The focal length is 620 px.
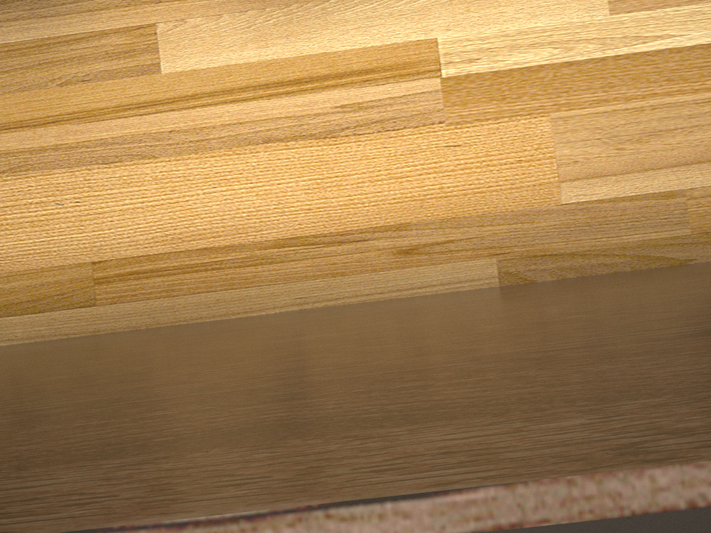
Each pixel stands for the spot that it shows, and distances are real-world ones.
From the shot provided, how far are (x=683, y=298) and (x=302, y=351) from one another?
48cm

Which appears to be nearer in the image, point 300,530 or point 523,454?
point 300,530

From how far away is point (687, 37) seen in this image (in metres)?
1.24

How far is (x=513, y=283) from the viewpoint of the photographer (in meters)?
1.24

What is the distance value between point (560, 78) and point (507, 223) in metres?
0.31

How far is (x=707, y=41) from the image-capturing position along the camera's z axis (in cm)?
124

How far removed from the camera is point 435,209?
1250 mm

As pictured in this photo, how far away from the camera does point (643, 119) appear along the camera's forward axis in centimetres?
124

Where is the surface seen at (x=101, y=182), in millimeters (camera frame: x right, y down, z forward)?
(-523, -121, 1269)

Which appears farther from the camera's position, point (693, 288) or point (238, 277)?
point (238, 277)

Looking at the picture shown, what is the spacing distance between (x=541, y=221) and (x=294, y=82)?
58 centimetres

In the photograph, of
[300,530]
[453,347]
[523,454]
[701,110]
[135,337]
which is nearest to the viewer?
[300,530]

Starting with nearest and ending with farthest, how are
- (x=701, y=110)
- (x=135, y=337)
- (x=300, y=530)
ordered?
(x=300, y=530) → (x=135, y=337) → (x=701, y=110)

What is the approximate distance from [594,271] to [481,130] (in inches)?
14.3

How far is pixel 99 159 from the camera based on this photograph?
1270 mm

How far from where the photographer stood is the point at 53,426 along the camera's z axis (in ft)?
1.58

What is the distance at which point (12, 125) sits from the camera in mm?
1275

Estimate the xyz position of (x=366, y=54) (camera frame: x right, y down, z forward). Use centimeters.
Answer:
(2, -38, 126)

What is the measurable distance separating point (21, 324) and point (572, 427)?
1240 mm

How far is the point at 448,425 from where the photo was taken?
362 millimetres

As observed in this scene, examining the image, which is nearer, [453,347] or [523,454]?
[523,454]

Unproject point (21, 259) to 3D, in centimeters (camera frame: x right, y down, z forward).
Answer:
(-69, 4, 127)

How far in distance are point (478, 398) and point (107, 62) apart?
1.15 meters
